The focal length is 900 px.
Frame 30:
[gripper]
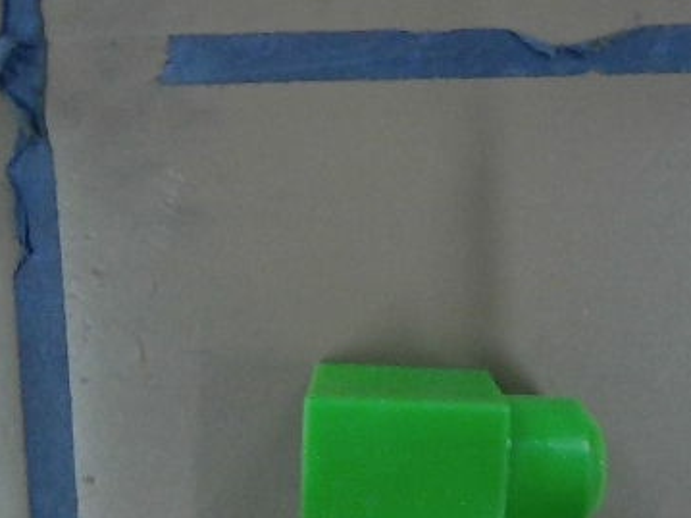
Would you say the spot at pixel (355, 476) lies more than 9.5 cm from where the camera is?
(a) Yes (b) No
(a) Yes
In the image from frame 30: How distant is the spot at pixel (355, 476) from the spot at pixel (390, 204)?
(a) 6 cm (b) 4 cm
(a) 6 cm
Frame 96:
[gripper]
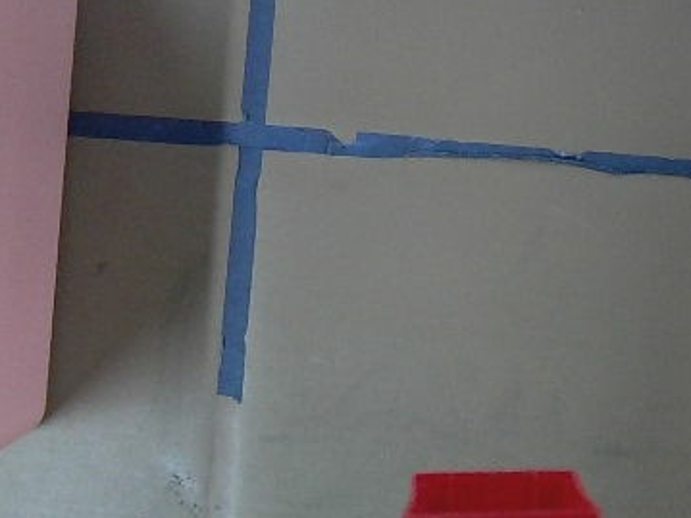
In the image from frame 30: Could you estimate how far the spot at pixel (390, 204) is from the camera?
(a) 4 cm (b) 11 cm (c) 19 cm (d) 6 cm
(c) 19 cm
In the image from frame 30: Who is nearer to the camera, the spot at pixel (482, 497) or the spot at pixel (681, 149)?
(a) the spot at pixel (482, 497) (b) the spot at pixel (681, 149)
(a) the spot at pixel (482, 497)
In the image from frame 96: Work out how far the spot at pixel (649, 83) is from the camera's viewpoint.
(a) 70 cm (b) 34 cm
(b) 34 cm
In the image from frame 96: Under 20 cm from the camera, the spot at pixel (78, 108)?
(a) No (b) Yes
(a) No
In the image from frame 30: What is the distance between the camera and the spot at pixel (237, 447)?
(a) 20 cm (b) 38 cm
(a) 20 cm
